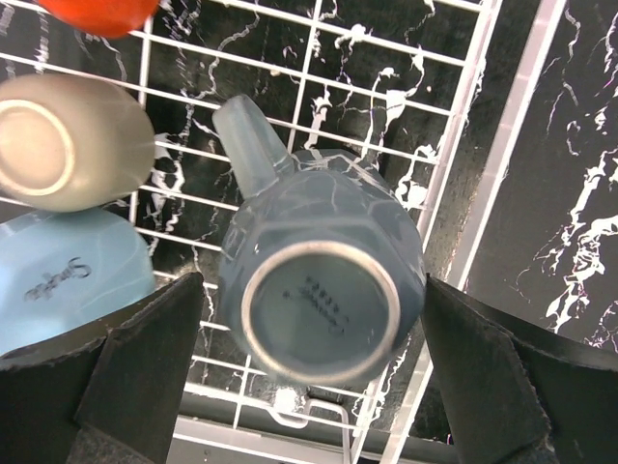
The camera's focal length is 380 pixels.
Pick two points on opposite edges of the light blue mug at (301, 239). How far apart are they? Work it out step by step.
Actual span ≈ 6.8 cm
Edges: (223, 242), (419, 236)
Apparent span = √((419 − 223)² + (242 − 236)²) = 196 px
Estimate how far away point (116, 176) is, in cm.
17.9
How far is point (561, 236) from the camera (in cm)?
26.5
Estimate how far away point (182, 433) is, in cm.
25.1
